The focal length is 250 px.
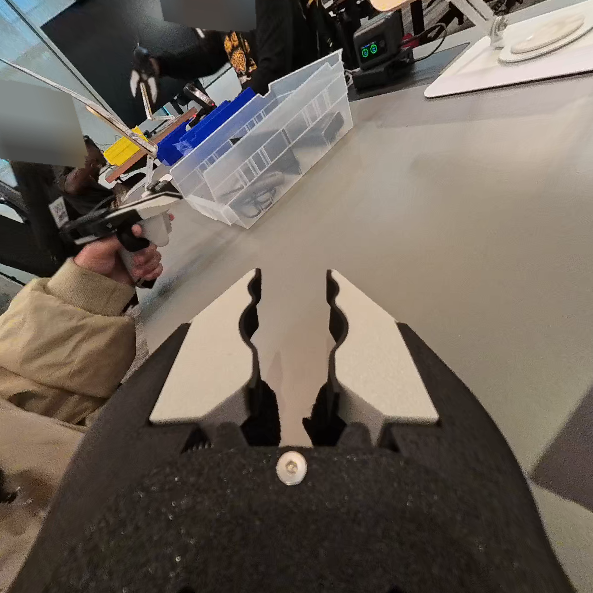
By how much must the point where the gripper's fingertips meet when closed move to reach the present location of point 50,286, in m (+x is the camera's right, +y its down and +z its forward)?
(-0.319, 0.003, 0.171)

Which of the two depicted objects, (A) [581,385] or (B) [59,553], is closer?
(B) [59,553]

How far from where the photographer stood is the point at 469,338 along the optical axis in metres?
0.155

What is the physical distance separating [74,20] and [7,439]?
160.40 inches

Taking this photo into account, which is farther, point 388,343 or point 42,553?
point 388,343

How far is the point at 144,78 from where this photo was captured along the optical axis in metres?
0.982

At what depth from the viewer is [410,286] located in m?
0.196

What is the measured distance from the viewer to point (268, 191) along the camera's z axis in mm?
388

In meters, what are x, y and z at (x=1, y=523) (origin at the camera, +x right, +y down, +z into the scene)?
(-0.236, 0.181, 0.199)

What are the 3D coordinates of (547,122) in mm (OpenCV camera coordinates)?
(230, -159, 228)

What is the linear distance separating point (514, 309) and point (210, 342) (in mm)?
176

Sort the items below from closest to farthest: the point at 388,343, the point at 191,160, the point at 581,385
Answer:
1. the point at 388,343
2. the point at 581,385
3. the point at 191,160

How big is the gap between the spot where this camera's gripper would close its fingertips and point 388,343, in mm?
81

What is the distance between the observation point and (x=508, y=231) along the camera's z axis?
184 mm

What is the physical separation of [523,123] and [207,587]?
1.237 ft

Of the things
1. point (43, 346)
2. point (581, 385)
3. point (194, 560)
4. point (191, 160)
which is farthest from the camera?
point (191, 160)

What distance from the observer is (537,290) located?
152 mm

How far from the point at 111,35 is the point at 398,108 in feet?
12.790

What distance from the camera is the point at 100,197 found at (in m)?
1.757

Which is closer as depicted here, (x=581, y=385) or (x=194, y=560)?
(x=194, y=560)

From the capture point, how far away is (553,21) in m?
0.304

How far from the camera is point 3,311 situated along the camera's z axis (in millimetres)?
2998

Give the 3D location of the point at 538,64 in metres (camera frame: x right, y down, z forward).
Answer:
(0.272, -0.261, 0.279)

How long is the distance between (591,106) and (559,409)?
0.889 feet

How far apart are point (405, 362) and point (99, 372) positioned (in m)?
0.404

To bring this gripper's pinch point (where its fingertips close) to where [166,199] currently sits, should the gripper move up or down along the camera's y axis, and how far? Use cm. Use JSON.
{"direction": "up", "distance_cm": 11.7}

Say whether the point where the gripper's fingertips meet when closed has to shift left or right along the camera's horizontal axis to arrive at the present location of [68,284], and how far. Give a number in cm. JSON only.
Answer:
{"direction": "left", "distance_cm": 29.6}
